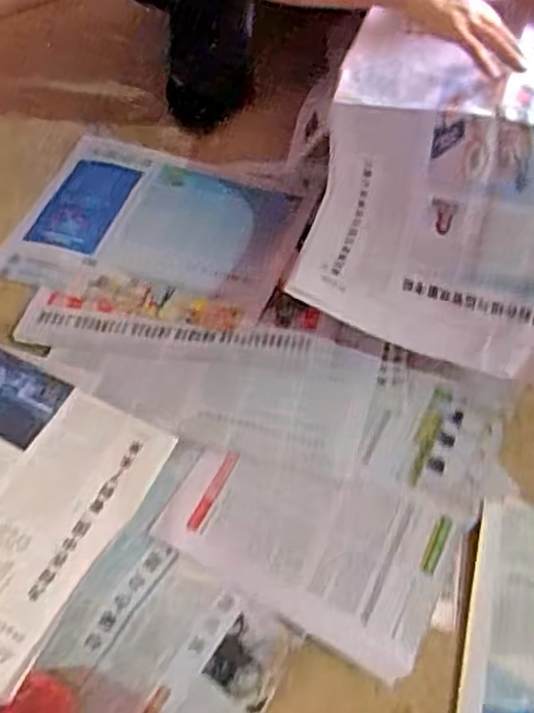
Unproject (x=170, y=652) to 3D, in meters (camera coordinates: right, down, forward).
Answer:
(-0.085, 0.268, 0.680)

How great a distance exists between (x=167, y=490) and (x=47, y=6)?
89.5 cm

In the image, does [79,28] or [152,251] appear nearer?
[152,251]

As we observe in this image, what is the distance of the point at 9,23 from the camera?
1.214m

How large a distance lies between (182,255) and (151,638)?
456 millimetres

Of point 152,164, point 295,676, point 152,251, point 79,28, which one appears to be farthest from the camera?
point 79,28

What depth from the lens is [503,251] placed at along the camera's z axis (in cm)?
72.6

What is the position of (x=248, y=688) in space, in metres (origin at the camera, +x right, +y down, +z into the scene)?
(-0.014, 0.294, 0.660)

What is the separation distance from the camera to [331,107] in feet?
2.643

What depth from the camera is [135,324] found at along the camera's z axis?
876mm

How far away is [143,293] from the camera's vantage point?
899 millimetres

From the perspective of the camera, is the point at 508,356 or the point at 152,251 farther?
the point at 152,251

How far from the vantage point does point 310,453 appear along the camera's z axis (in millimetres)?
752

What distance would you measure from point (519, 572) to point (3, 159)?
875mm

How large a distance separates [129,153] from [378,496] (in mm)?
633

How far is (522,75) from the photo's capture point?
2.327 feet

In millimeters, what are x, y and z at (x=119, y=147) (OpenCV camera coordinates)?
(-221, -315, 1043)

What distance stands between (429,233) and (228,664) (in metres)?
0.477

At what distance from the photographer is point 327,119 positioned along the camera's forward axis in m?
0.814

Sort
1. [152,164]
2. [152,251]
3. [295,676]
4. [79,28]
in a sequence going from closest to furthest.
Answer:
[295,676] → [152,251] → [152,164] → [79,28]

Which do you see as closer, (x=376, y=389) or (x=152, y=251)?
(x=376, y=389)

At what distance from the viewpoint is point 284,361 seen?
2.649 feet

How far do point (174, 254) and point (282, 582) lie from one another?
0.443 m
